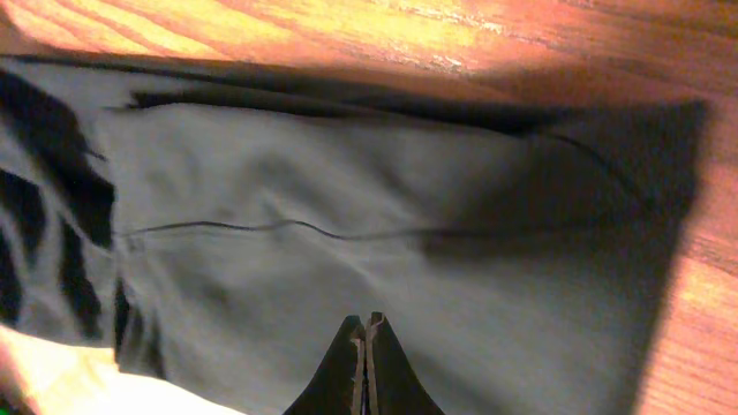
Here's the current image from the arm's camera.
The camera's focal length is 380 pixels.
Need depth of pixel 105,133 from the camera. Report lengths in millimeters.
About 192 millimeters.

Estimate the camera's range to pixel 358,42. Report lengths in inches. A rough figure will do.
About 5 inches.

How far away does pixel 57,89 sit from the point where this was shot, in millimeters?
About 200 millimeters.

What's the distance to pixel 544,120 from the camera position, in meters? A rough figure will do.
About 0.11 meters.

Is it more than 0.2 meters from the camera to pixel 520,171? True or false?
False.

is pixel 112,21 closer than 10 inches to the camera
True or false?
True.

